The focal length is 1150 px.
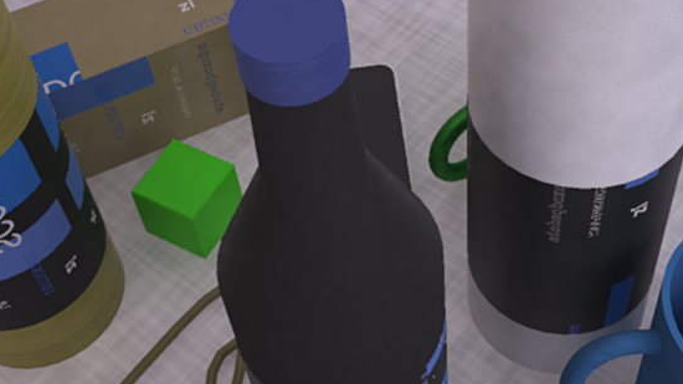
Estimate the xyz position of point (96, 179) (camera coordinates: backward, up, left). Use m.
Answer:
(-0.644, 0.007, 0.138)

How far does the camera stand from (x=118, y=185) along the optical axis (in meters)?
0.641

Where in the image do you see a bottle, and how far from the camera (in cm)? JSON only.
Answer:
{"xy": [329, 251], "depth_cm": 33.9}

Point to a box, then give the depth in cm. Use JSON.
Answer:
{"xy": [138, 56], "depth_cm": 59.1}

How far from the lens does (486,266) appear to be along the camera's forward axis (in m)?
0.511

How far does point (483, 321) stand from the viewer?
1.819 feet

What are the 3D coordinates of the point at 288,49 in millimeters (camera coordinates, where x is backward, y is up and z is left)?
(-282, 35, 13)

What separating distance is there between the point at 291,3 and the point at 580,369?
236 millimetres

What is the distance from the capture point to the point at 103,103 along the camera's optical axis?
60.5 centimetres

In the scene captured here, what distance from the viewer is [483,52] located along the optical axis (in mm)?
402

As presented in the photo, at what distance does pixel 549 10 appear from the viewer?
0.364 metres

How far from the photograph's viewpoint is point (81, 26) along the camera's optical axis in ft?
1.992

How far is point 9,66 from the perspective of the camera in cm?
44.6

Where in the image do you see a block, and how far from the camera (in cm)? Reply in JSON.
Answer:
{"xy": [188, 198], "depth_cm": 58.3}
